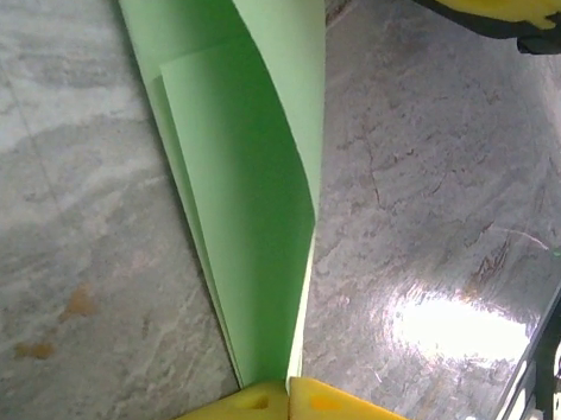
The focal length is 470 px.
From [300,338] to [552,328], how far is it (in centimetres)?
24.5

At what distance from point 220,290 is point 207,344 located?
0.033 ft

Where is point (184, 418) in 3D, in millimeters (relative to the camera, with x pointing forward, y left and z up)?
(73, 15, -33)

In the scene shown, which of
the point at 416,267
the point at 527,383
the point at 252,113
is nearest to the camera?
the point at 252,113

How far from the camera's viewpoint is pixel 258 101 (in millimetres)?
79

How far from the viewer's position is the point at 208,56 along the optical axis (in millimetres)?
71

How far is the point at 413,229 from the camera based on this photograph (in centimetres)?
13.1

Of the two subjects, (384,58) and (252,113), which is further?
(384,58)

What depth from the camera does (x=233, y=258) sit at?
0.080 meters

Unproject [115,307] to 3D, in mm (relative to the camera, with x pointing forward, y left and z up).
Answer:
(66, 24, -14)

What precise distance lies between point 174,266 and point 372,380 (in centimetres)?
7.7

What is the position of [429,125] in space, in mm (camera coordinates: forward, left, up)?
(131, -42, 24)

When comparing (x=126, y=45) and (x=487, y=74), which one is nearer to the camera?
(x=126, y=45)

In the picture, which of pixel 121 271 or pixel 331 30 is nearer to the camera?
pixel 121 271

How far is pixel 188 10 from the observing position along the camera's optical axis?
0.222ft

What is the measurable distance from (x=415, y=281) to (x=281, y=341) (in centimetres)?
6.1

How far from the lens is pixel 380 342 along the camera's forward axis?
126 mm

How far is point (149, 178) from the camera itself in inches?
2.68

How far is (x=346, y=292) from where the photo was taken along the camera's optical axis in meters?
0.110

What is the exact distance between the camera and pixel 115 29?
62 millimetres

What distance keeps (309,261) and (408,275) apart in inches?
2.02

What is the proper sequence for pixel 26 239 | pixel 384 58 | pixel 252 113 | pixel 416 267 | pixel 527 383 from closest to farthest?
pixel 26 239 < pixel 252 113 < pixel 384 58 < pixel 416 267 < pixel 527 383
